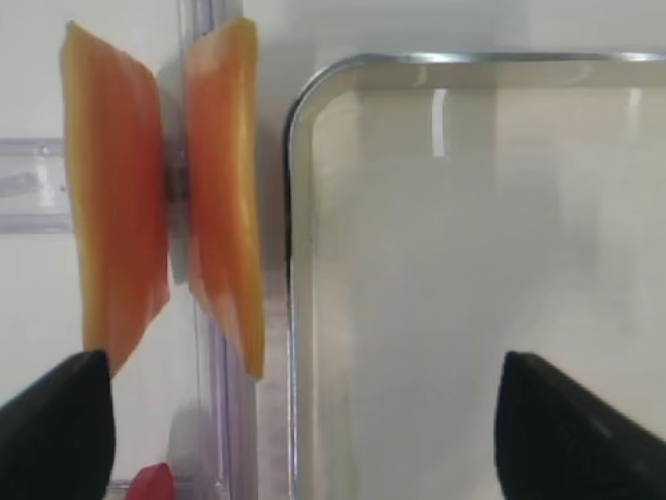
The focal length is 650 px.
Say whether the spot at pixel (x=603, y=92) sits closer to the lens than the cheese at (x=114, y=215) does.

No

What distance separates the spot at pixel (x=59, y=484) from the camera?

9.5 centimetres

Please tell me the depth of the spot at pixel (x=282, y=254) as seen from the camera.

25.1 centimetres

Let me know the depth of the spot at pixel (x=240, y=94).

14.3 centimetres

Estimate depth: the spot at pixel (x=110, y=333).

15.3 centimetres

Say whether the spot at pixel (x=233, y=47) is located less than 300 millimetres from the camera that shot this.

Yes

